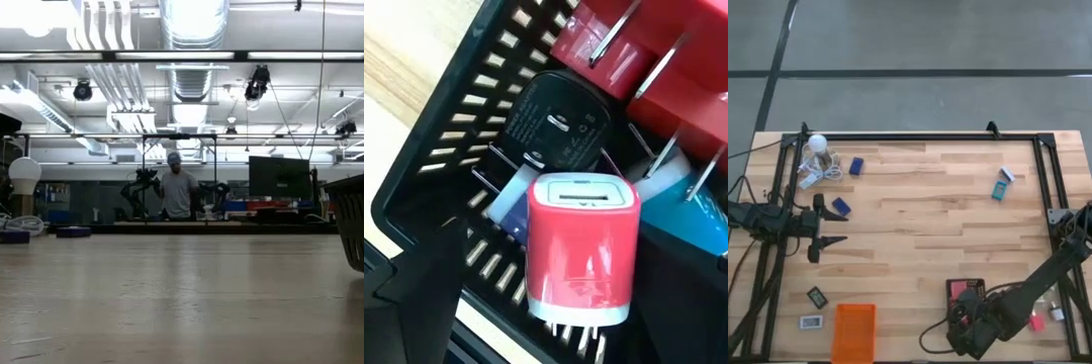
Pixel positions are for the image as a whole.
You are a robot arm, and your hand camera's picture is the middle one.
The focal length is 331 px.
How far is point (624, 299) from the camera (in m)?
0.083
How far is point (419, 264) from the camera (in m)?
0.074
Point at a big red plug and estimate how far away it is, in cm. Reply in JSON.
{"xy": [704, 70], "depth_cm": 8.0}
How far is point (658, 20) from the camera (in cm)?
7.5
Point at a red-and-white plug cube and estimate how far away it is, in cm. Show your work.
Position in the image: (583, 246)
Opposite edges: (581, 326), (583, 172)
Size in the image = sqrt((583 - 581)^2 + (326 - 172)^2) = 154 px
Actual size: about 4.1 cm
Distance from the camera = focal length * actual size / size in the image = 331 * 4.1 / 154 = 8.8 cm
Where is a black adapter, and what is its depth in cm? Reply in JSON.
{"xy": [558, 127], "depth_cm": 10.4}
